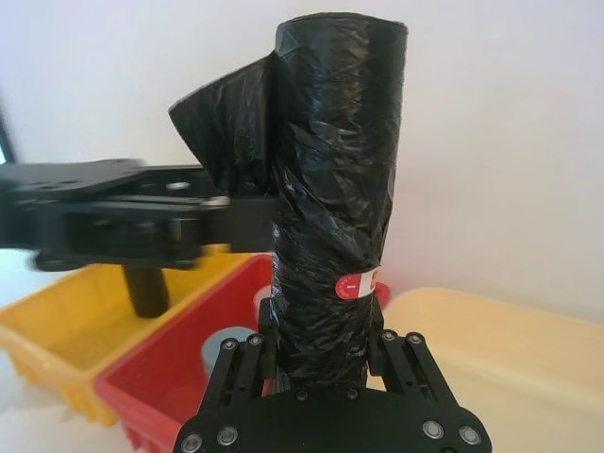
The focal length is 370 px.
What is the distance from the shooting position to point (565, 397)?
350mm

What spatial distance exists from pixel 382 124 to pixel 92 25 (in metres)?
0.669

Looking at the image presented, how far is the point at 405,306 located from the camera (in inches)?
15.41

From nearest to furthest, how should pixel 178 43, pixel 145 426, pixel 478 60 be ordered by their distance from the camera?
1. pixel 145 426
2. pixel 478 60
3. pixel 178 43

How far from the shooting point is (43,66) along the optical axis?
0.707 m

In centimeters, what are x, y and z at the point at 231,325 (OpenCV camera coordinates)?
(-8.1, 11.2, 42.0)

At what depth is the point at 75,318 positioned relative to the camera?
1.452 ft

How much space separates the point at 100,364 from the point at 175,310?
3.19 inches

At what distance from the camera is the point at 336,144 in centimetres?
11.4

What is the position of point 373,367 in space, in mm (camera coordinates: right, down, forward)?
(27, 56, 145)

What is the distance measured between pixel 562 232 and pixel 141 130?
62.8cm

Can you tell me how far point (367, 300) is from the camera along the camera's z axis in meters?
0.140

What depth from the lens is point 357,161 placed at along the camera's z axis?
0.385ft

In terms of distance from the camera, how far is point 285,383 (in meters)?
0.149

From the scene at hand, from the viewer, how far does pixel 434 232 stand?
444 millimetres

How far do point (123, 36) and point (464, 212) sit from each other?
1.866 ft

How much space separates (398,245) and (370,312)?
0.343 m

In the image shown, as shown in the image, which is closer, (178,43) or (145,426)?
(145,426)

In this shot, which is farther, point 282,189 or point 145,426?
point 145,426

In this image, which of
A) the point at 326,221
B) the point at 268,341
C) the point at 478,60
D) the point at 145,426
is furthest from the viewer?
the point at 478,60

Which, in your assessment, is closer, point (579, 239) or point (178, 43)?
point (579, 239)

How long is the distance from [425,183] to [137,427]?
0.363 m

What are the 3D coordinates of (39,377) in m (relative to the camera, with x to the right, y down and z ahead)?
(-0.259, 0.149, 0.360)
